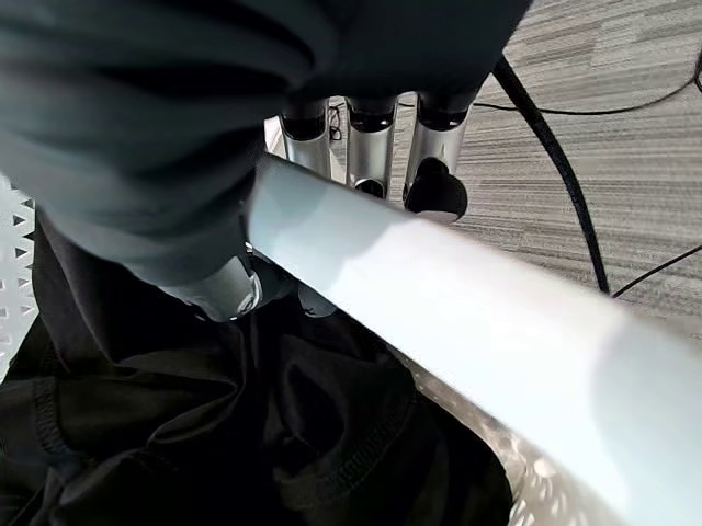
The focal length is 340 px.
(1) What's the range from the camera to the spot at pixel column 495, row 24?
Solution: Around 61 millimetres
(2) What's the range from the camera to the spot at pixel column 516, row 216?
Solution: Around 746 millimetres
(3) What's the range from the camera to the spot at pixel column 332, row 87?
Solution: Around 67 millimetres
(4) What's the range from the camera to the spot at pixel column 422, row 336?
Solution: Around 60 millimetres
